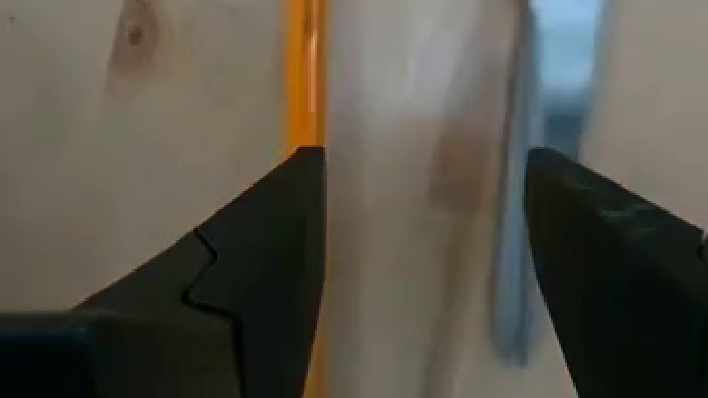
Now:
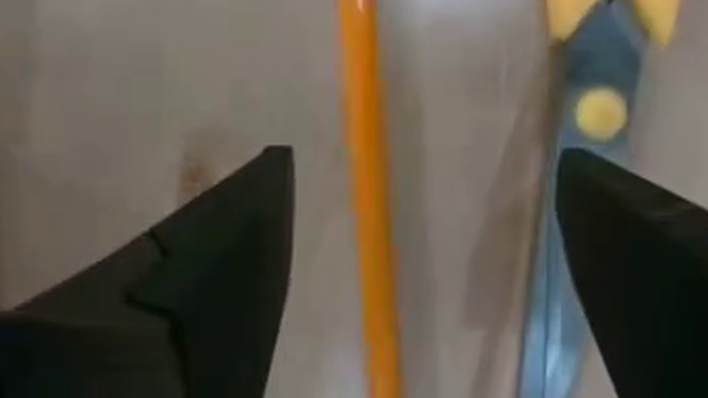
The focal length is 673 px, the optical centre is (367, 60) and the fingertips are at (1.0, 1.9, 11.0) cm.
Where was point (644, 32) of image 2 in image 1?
out of view
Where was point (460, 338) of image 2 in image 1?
[425, 218]
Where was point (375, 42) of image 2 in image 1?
out of view
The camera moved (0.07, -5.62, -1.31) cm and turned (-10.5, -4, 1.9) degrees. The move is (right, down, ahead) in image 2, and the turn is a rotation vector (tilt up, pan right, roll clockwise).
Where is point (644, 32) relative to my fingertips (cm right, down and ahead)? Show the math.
Match in image 1: out of view, so can't triangulate
Depth by eye ≈ 13.4 cm
Right of the camera = (x - centre x) * depth / focal length = (644 - 367) * 13.4 / 673 = 5.5 cm
Down from the camera = (y - centre y) * depth / focal length = (32 - 60) * 13.4 / 673 = -0.6 cm
From the fingertips = (right, down, depth) - fingertips = (5.5, -0.6, 13.4) - (1.0, 1.9, 11.0) = (4.5, -2.5, 2.4) cm
Between the fingers? no
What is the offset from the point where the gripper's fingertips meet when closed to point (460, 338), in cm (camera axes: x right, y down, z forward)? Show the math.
Match in image 1: (425, 218)
Lens distortion: small
Corrected for the turn = (425, 218) rotated by (10.5, 4, -1.9) degrees = (474, 90)
Parallax in y = 90 - 338 = -248 px
Pixels from centre = 90 - 60 = 30 px
Depth = (focal length * move down - pixels from centre * move ahead) / parallax = (673 * (-5.62) - 30 * (-1.31)) / (-248) = (-3782.26 - (-39.3)) / (-248) = -3742.96 / (-248) = 15.1 cm
Right of the camera = (x - centre x) * depth / focal length = (460 - 367) * 15.1 / 673 = 2.1 cm
Down from the camera = (y - centre y) * depth / focal length = (338 - 60) * 15.1 / 673 = 6.2 cm
From the fingertips = (right, down, depth) - fingertips = (2.1, 6.2, 15.1) - (1.0, 1.9, 11.0) = (1.1, 4.3, 4.1) cm
Between the fingers? no
